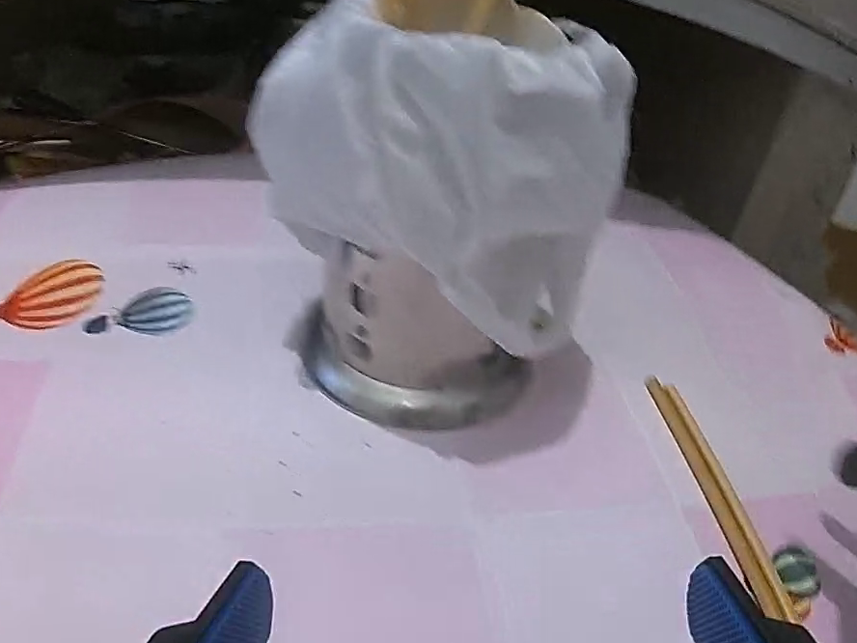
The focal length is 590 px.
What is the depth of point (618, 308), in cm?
37.8
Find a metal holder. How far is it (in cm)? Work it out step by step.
Location: (389, 349)
Edges: (324, 285), (475, 422)
Span in pixels = √((475 - 324)² + (422 - 285)²) = 204 px
Real span ≈ 9.2 cm
Depth = focal length × real span / span in pixels = 590 × 9.2 / 204 = 26.6 cm
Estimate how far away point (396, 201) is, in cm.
18.5
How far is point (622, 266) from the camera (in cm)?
41.9
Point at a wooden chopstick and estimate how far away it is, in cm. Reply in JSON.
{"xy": [700, 458], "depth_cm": 29.0}
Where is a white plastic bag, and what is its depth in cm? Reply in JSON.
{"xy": [475, 157], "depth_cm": 17.2}
